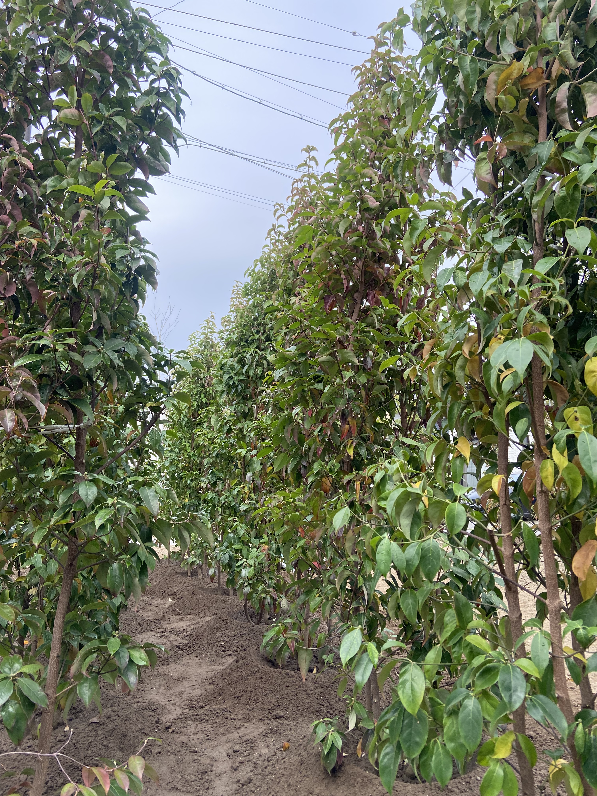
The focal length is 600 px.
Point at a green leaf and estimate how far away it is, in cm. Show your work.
Location: (411, 687)
Edge pixels: (410, 661), (412, 715)
Size in pixels = sqrt((412 - 410)^2 + (715 - 661)^2) = 54 px
True size: about 10.0 cm
Depth = focal length * true size / size in pixels = 600 * 10.0 / 54 = 111.1 cm
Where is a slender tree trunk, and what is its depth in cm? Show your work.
Location: (550, 563)
Edge pixels: (534, 353), (585, 793)
Size in pixels = sqrt((585 - 534)^2 + (793 - 353)^2) = 443 px
True size: about 94.3 cm
Depth = focal length * true size / size in pixels = 600 * 94.3 / 443 = 127.7 cm
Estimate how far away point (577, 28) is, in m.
1.31
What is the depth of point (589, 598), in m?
1.18
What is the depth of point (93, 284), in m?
1.80
